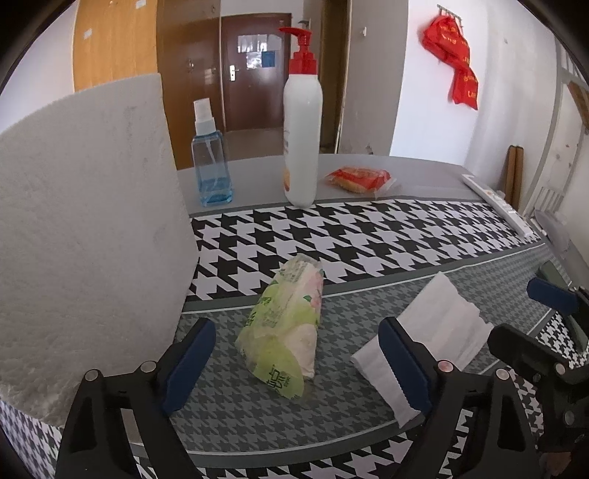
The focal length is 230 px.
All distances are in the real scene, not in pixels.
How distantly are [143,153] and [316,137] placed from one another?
162 mm

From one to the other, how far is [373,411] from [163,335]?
14.2cm

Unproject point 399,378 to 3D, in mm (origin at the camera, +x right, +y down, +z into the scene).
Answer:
(44, 52, 80)

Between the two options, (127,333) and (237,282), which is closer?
(127,333)

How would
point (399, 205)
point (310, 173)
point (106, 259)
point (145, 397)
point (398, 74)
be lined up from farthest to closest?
1. point (398, 74)
2. point (399, 205)
3. point (310, 173)
4. point (106, 259)
5. point (145, 397)

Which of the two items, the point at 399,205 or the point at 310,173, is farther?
the point at 399,205

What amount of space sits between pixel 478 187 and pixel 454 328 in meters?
0.349

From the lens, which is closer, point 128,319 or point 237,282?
point 128,319

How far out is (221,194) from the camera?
0.253m

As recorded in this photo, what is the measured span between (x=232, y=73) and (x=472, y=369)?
3776mm

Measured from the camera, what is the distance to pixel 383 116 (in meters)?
1.116

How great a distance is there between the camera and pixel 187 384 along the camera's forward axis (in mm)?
71

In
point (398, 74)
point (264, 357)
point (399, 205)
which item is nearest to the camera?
point (264, 357)

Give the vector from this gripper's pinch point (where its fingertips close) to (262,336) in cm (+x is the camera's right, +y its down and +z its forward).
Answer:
(-1.7, 0.7, -1.9)

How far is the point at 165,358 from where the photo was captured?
0.070m

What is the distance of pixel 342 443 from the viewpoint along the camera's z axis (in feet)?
0.314

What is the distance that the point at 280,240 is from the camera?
0.704 feet

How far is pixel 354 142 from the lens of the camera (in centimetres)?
158.0

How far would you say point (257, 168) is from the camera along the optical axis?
328 mm

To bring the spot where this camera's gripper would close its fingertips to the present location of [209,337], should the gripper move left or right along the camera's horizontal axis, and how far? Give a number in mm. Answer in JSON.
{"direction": "left", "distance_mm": 41}

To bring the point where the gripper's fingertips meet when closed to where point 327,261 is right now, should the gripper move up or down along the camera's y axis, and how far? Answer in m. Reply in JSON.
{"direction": "up", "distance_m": 0.030}

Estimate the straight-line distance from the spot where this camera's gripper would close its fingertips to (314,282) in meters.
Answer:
0.025

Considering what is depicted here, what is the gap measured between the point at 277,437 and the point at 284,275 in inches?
4.06

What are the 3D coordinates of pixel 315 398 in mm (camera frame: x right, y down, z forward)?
(11, 85, 117)

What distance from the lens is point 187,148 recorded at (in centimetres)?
133.8

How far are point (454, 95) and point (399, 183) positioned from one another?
1264mm

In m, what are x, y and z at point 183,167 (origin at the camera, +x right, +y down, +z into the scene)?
(-0.742, -0.586, 1.283)
